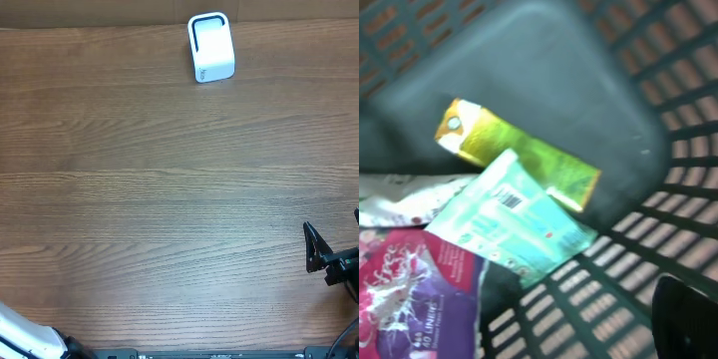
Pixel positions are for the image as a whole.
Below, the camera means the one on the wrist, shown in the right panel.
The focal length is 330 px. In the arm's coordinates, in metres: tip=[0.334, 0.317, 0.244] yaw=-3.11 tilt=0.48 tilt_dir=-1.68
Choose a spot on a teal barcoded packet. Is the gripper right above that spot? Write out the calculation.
Teal barcoded packet: pixel (513, 224)
Spot straight below the gripper: (477, 225)
Gap right in the picture ≈ 0.030 m
Gap up in the picture ≈ 0.000 m
Picture right, in the arm's axes = (cos(yaw), sin(yaw)) = (cos(-3.11), sin(-3.11)) = (-1.000, -0.032)
Picture up, in the arm's axes = (-sin(yaw), cos(yaw)) = (0.032, -1.000)
Move = gap right * picture right + gap up * picture up = 0.030 * (-1.000, -0.032) + 0.000 * (0.032, -1.000) = (-0.030, -0.001) m
Goal = tip + move = (0.334, 0.317) + (-0.030, -0.001) = (0.304, 0.316) m
Length of the move = sqrt((-0.030)^2 + (-0.001)^2) = 0.030 m
Lined up (within 0.02 m)? 0.030 >= 0.02, so no
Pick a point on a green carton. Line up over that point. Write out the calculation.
Green carton: pixel (558, 169)
Spot straight below the gripper: (477, 225)
Gap right in the picture ≈ 0.069 m
Gap up in the picture ≈ 0.047 m
Picture right, in the arm's axes = (cos(yaw), sin(yaw)) = (cos(-3.11), sin(-3.11)) = (-1.000, -0.032)
Picture up, in the arm's axes = (-sin(yaw), cos(yaw)) = (0.032, -1.000)
Move = gap right * picture right + gap up * picture up = 0.069 * (-1.000, -0.032) + 0.047 * (0.032, -1.000) = (-0.067, -0.049) m
Goal = tip + move = (0.334, 0.317) + (-0.067, -0.049) = (0.267, 0.268) m
Length of the move = sqrt((-0.067)^2 + (-0.049)^2) = 0.083 m
Lined up before moving (within 0.02 m)? 0.083 >= 0.02, so no
